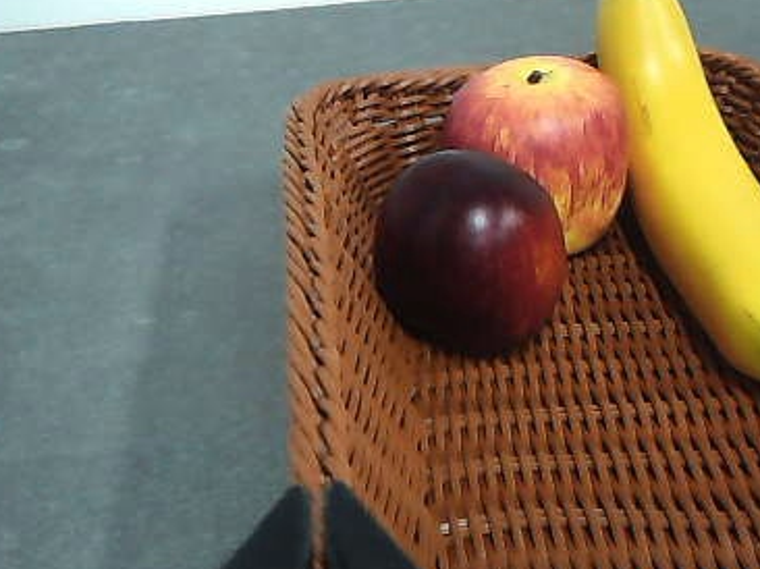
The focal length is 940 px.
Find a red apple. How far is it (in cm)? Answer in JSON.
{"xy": [545, 113], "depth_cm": 32.8}
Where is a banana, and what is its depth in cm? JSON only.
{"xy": [748, 275], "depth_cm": 28.7}
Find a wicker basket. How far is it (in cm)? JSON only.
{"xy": [680, 543], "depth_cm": 24.9}
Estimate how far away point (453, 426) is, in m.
0.29
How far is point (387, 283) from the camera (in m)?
0.31
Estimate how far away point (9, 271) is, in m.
0.41
